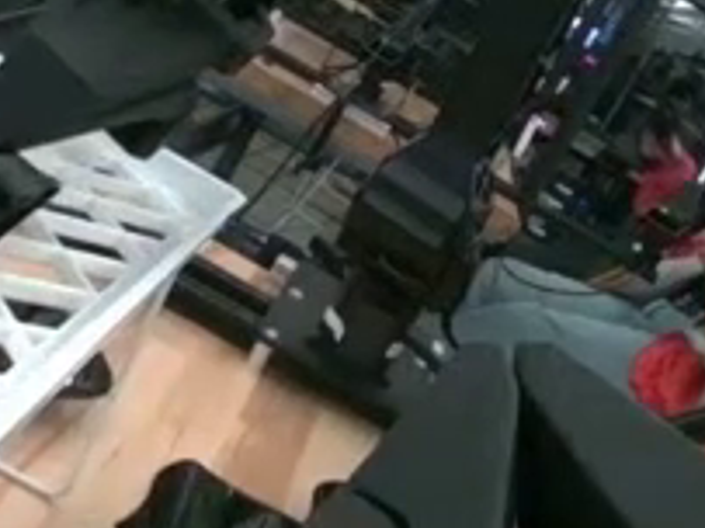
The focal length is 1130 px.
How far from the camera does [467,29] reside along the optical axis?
2.244 ft

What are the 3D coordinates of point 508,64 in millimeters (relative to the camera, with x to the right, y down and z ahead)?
(96, -122, 680)

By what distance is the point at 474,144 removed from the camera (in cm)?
70.0

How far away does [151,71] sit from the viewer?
32.9 centimetres

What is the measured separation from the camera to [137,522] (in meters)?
0.459

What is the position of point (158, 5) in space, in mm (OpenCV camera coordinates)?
(-57, -76, 331)

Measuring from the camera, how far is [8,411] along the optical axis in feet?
0.802

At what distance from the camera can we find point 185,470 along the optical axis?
50.1 centimetres

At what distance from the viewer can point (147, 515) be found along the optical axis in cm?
46.7

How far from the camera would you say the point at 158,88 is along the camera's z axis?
33.1 cm

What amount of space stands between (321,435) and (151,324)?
126 mm

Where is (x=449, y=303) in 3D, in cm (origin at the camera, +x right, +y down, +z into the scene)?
(6.6, 2.6, 75.7)

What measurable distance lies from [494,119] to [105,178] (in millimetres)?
331

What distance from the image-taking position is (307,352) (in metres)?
0.745
